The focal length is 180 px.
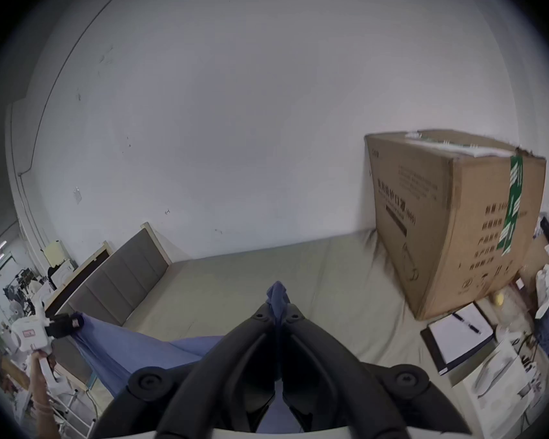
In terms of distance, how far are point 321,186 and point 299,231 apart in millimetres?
290

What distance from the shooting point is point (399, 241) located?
0.58 metres

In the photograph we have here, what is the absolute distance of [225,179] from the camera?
37.84 inches

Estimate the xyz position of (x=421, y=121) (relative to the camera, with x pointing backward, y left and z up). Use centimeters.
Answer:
(-63.9, -72.4, 50.3)

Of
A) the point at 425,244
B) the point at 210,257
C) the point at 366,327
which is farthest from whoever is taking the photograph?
the point at 210,257

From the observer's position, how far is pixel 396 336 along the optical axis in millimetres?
399

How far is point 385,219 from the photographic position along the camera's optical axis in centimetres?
72.3

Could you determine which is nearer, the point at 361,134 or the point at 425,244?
the point at 425,244

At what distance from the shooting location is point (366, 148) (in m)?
0.78

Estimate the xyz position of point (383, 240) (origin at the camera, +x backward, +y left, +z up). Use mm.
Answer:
(-795, -534, -97)

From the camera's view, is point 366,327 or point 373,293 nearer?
point 366,327

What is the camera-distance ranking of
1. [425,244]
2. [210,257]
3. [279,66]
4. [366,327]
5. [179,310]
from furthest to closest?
[210,257]
[179,310]
[279,66]
[366,327]
[425,244]

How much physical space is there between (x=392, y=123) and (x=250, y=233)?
3.222 ft

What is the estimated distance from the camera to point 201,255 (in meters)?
1.25

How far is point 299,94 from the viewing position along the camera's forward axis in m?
0.71

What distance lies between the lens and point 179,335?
0.63m

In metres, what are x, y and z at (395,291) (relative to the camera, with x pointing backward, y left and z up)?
(-0.545, -0.446, -0.259)

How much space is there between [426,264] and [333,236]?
626 mm

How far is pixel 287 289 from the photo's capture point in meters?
0.74

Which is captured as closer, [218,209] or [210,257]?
[218,209]

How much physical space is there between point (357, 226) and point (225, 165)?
2.584 feet

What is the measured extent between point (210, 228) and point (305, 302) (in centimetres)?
75.3

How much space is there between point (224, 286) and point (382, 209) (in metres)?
0.86
